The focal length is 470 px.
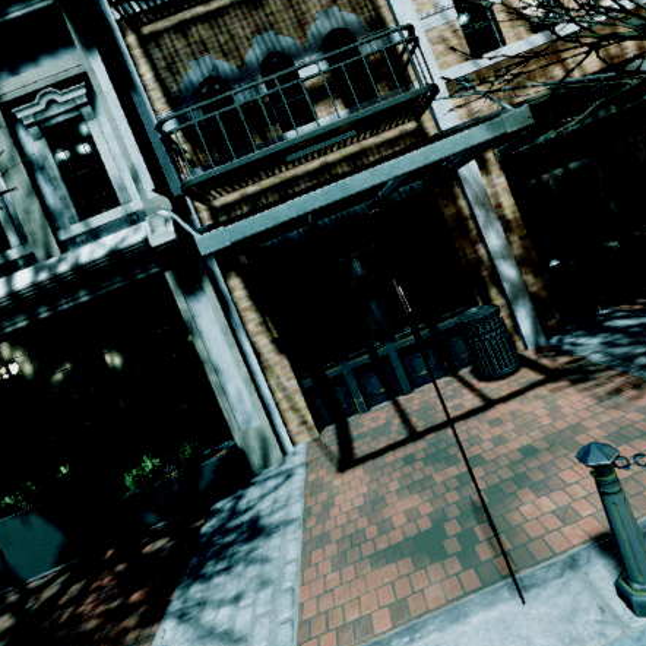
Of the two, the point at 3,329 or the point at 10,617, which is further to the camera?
the point at 3,329

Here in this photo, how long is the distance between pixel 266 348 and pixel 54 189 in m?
3.70

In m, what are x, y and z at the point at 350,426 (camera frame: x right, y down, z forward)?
(0.41, 1.45, 6.99)

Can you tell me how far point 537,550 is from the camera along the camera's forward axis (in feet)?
10.8

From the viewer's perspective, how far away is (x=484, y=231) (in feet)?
21.7

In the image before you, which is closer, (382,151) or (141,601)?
(141,601)

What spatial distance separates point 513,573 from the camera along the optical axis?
2.91 meters

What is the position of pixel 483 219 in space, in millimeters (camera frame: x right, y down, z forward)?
(2333, -1520, 6589)

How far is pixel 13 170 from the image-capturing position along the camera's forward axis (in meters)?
6.28

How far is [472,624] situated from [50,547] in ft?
18.2

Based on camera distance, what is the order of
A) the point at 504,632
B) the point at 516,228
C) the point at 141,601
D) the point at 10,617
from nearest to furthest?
1. the point at 504,632
2. the point at 141,601
3. the point at 10,617
4. the point at 516,228

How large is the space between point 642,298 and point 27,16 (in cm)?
953

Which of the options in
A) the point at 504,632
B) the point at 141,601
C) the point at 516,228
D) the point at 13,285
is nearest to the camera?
the point at 504,632

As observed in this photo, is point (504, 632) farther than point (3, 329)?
No

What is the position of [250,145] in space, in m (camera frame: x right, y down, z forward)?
(-1.07, -2.66, 6.73)

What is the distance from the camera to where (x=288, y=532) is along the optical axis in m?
4.85

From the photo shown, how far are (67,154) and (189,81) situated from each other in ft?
6.51

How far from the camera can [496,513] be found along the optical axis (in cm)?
383

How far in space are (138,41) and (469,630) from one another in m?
7.60

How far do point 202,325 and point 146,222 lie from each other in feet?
5.05

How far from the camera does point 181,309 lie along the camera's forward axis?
6.41 metres

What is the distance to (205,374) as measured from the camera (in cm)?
684

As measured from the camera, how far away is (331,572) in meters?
4.05
